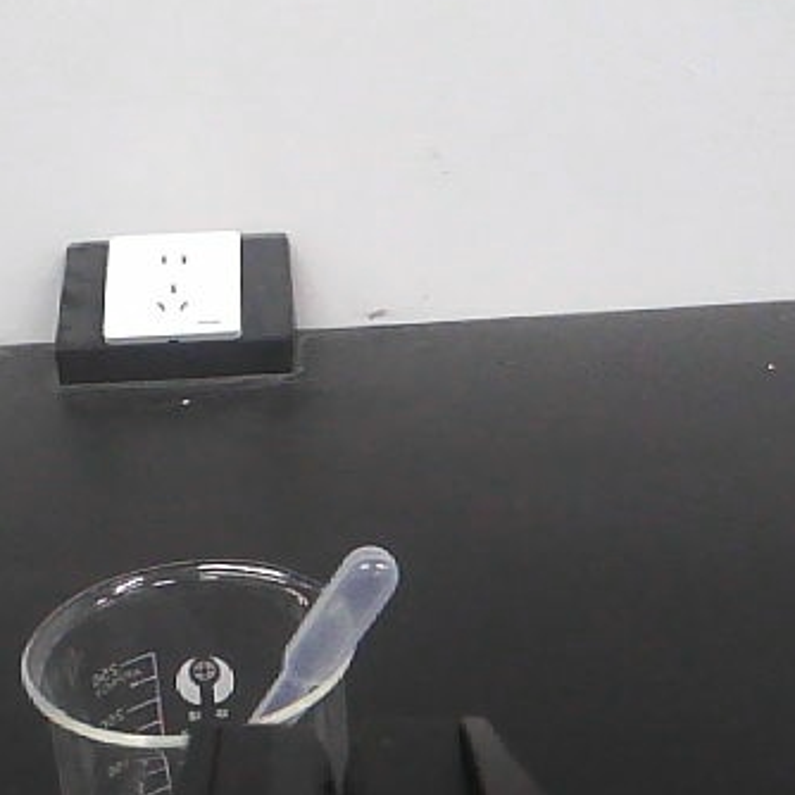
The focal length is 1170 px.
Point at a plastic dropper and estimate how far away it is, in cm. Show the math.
Location: (327, 631)
Edges: (301, 624), (354, 657)
Span in the image = √((354 − 301)² + (657 − 624)²) = 62 px
Physical span ≈ 1.3 cm
Distance = focal length × physical span ÷ span in the image = 1170 × 1.3 ÷ 62 = 24.5 cm
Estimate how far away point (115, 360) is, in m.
0.716
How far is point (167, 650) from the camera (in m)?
0.296
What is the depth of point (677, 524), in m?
0.516
